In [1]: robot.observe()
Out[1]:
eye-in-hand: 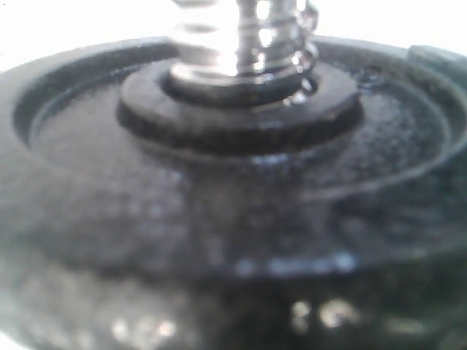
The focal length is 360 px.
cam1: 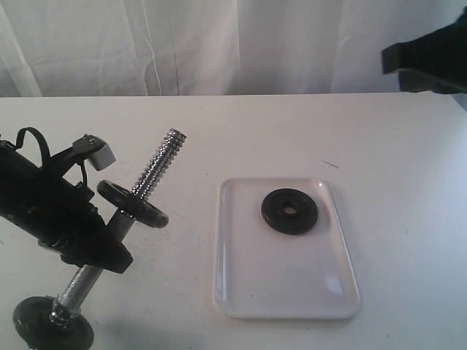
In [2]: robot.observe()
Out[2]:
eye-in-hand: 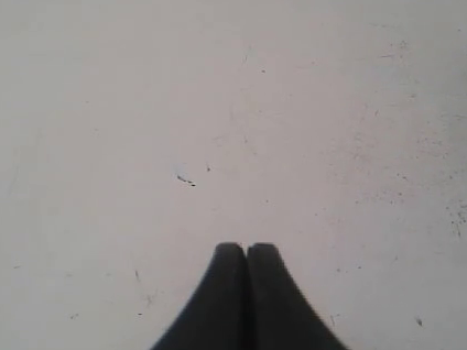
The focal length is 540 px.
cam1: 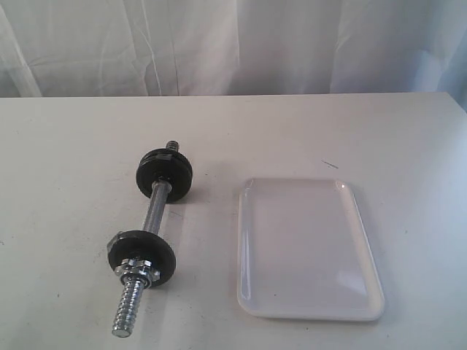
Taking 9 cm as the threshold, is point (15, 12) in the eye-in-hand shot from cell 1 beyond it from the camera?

Yes

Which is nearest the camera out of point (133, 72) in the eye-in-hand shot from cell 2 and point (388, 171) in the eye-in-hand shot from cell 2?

Point (388, 171) in the eye-in-hand shot from cell 2

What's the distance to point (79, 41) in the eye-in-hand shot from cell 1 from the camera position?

About 19.8 cm

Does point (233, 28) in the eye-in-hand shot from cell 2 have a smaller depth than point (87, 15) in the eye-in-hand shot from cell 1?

No

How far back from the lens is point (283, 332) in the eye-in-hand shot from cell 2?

About 8.1 cm

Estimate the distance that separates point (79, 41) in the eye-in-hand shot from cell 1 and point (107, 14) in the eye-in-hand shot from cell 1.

About 2.3 cm

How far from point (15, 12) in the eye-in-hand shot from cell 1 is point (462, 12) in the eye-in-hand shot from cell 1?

About 33.7 cm

